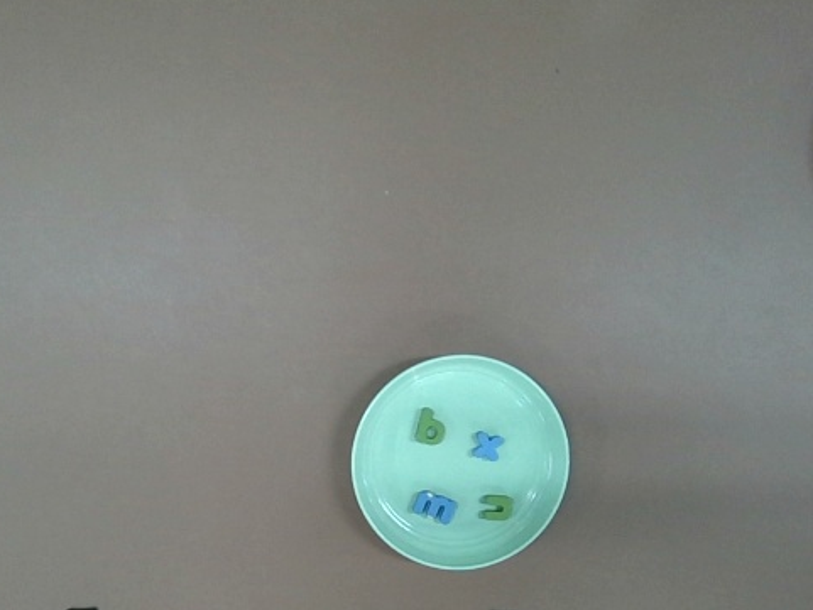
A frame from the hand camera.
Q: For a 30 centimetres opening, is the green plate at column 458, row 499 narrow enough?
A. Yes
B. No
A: A
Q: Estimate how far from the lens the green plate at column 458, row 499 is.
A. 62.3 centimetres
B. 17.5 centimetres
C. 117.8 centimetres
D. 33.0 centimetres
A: A
